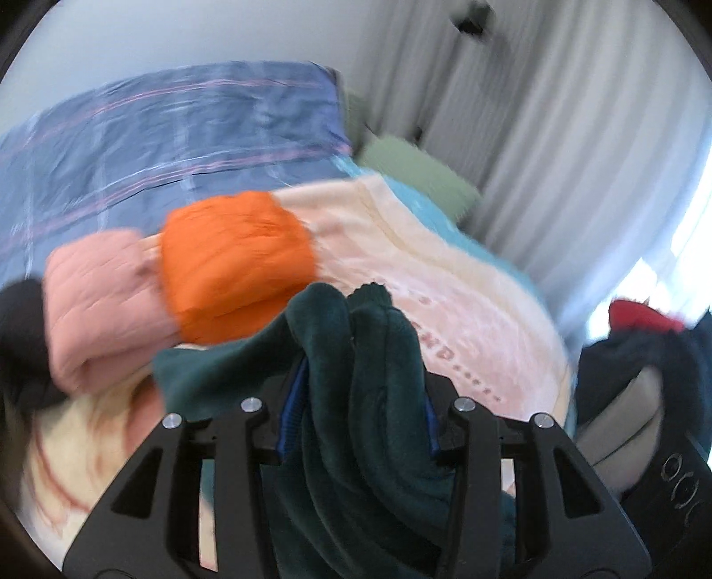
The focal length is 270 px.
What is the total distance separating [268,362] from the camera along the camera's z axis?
117 millimetres

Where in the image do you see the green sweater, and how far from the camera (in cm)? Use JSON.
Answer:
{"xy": [368, 401], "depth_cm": 8.7}

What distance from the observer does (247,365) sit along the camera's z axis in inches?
4.59

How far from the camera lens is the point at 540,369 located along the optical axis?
41.3 centimetres

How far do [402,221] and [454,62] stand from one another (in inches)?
33.12

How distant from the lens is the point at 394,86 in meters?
1.12

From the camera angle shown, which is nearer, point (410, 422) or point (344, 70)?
point (410, 422)

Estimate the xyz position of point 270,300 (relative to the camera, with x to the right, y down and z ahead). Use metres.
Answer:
(-0.120, 0.021, 0.380)

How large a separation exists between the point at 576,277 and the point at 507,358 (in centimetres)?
75.0

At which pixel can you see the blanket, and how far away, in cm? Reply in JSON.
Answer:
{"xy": [467, 285], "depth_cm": 56.6}

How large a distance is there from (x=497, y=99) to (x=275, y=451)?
1.21 metres

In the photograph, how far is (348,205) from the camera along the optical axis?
2.425 feet

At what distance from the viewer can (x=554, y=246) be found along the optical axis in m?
0.87

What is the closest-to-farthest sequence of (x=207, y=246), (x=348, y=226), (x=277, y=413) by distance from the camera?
(x=277, y=413) < (x=207, y=246) < (x=348, y=226)

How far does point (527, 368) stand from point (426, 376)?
442 mm

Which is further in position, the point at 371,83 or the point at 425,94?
the point at 371,83

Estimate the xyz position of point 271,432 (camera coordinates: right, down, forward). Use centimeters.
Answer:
(-2.3, 4.1, 6.7)

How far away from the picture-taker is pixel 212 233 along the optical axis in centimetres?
38.4

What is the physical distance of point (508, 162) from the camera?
0.90 meters
